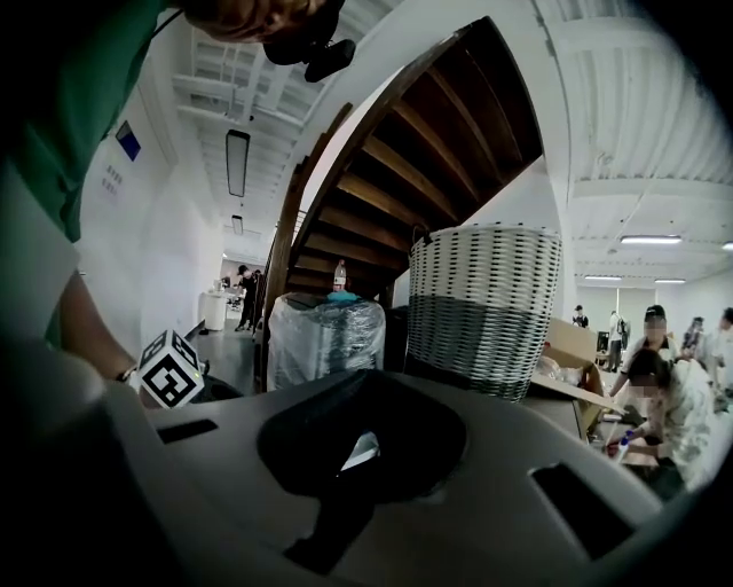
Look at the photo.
Q: Depth check: which is nearer the camera, point 288,306 or point 260,366?
A: point 288,306
Q: How far off is point 313,321 from whoever took this picture?
A: ~2.5 feet
Q: Say the depth of the wooden staircase near 400,196.
A: ~4.3 feet
